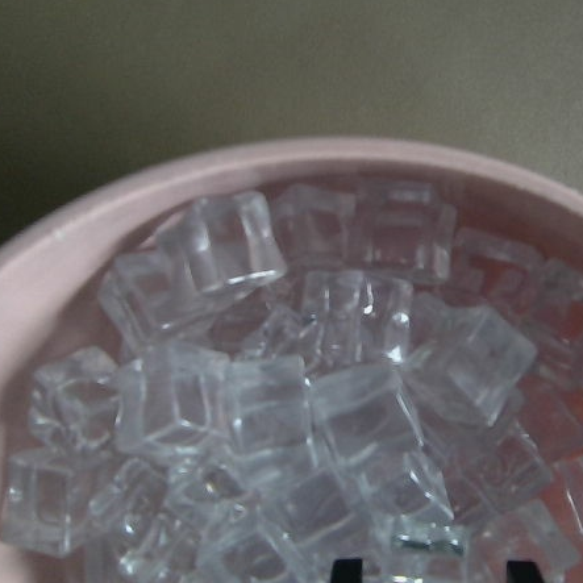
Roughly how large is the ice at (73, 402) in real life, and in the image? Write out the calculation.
Physical size ≈ 2.6 cm
Opposite edges: (73, 353), (73, 452)
Size in the image = 452 - 353 = 99 px
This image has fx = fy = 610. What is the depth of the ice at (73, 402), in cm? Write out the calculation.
Depth = focal length * physical size / size in the image = 610 * 2.6 / 99 = 16.0 cm
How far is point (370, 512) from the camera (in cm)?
16.1
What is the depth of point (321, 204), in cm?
14.8
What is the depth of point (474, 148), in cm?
21.0
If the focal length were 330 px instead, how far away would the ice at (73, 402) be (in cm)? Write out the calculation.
Depth = focal length * physical size / size in the image = 330 * 2.6 / 99 = 8.7 cm
